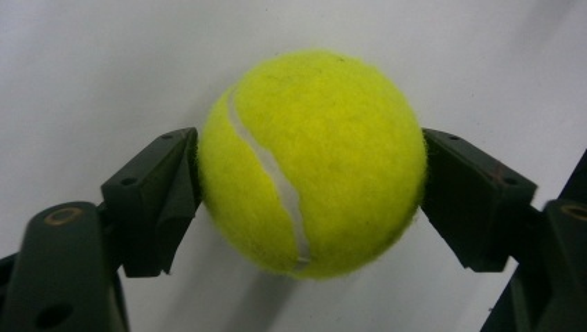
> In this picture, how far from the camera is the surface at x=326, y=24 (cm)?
12.7
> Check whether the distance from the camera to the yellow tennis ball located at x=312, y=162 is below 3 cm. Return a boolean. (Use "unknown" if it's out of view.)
false
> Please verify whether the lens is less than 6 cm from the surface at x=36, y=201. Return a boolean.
false
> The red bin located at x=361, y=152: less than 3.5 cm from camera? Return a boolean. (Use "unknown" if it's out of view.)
unknown
